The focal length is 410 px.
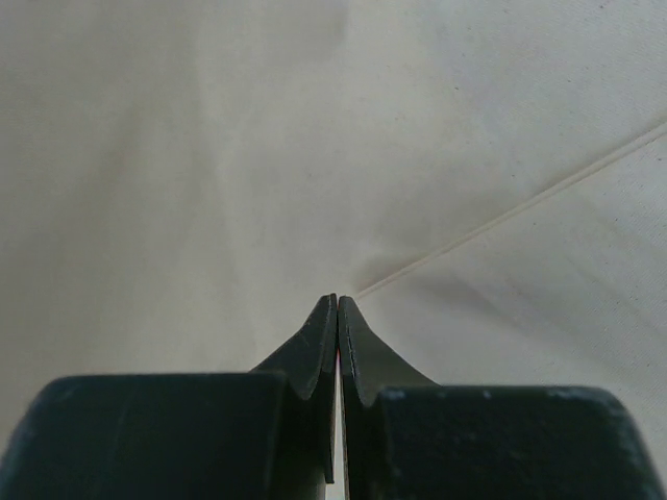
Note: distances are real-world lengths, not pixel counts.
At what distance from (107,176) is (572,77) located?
28.9 centimetres

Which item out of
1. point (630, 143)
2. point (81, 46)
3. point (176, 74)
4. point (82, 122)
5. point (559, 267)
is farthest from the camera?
point (82, 122)

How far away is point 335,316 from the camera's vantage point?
0.397 feet

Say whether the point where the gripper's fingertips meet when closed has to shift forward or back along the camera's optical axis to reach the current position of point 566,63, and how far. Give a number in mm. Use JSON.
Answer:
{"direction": "back", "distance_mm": 20}

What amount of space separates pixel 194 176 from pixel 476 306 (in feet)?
0.57

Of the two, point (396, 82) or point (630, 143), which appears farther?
point (396, 82)

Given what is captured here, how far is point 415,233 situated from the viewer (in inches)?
7.03

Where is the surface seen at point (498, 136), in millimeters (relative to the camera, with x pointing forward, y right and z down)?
(147, 57, -43)

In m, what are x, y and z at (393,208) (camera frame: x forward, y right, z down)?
(0.180, 0.023, -0.021)

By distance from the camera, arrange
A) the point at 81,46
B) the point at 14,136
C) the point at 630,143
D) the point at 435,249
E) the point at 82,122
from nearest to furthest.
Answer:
the point at 630,143 < the point at 435,249 < the point at 81,46 < the point at 82,122 < the point at 14,136

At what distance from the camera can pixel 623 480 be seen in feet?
0.09

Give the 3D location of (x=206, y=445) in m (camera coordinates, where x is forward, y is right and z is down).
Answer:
(0.030, -0.010, 0.014)

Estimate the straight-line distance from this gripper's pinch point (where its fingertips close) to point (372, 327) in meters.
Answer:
0.06

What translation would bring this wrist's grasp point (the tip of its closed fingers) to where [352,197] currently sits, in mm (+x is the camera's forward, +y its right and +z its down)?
(39, 6, -45)

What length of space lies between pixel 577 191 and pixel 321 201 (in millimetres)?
108

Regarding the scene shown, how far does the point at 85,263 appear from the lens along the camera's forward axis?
1.145 ft

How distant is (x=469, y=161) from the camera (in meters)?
0.16

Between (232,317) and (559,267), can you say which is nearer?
(559,267)

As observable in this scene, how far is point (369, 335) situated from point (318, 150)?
112 millimetres

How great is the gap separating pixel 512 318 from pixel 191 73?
19.9 cm

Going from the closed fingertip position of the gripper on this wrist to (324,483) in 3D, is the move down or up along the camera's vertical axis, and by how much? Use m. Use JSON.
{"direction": "down", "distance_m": 0.022}

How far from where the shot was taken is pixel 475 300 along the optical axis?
6.87 inches

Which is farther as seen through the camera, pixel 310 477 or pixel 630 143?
pixel 630 143

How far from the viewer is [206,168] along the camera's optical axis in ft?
0.76

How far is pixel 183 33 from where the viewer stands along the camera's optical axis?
20.8cm

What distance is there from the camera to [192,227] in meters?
0.26

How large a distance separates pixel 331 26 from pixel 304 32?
14mm
